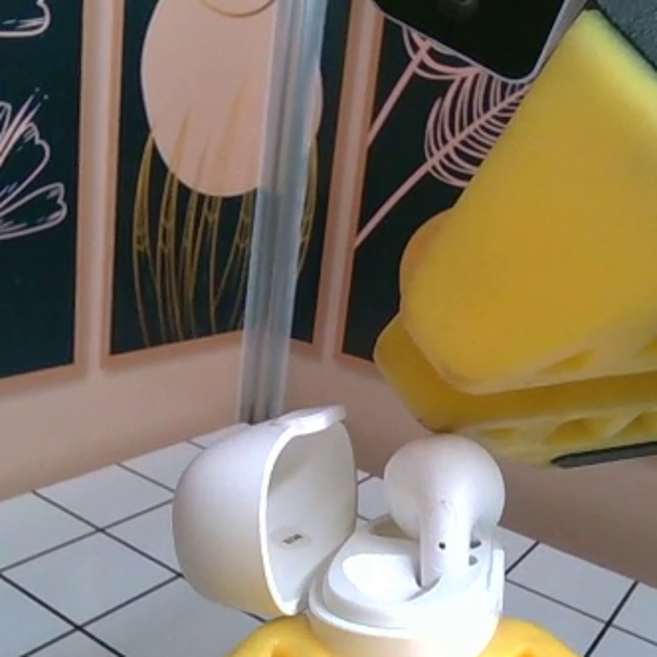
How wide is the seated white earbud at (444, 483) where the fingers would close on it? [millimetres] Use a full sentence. To grasp the seated white earbud at (444, 483), the gripper must open about 15 mm.
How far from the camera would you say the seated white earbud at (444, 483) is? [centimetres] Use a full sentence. Seen from the camera, the seated white earbud at (444, 483) lies at a depth of 9.7 cm.
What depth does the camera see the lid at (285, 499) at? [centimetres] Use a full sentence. The distance between the lens and the lid at (285, 499) is 9.4 cm.
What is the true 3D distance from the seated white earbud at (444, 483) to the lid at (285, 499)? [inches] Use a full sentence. The seated white earbud at (444, 483) and the lid at (285, 499) are 0.8 in apart.
